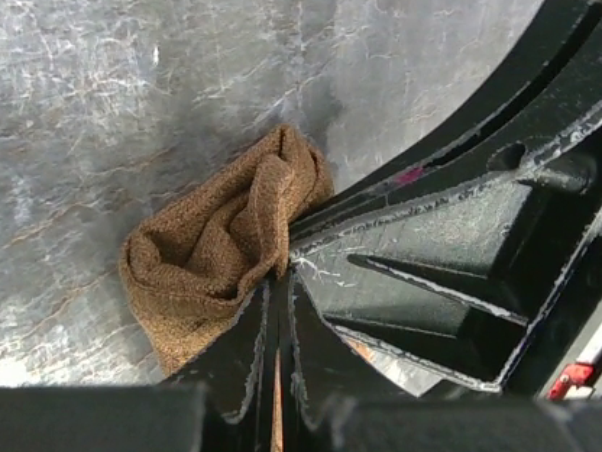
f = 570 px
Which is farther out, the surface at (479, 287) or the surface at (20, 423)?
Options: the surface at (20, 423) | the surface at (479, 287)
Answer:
the surface at (479, 287)
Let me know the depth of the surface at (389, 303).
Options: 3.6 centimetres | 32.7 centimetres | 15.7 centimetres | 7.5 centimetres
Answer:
15.7 centimetres
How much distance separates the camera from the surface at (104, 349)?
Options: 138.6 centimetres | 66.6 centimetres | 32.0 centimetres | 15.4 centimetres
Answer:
15.4 centimetres
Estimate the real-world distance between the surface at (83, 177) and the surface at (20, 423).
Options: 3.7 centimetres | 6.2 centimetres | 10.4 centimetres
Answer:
10.4 centimetres
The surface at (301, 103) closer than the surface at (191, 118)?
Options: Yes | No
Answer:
No
